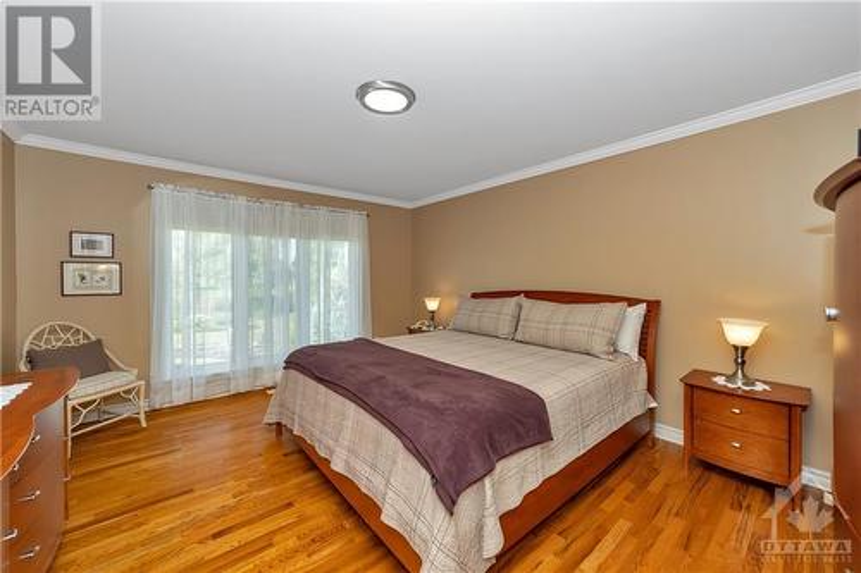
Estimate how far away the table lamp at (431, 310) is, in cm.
462.9
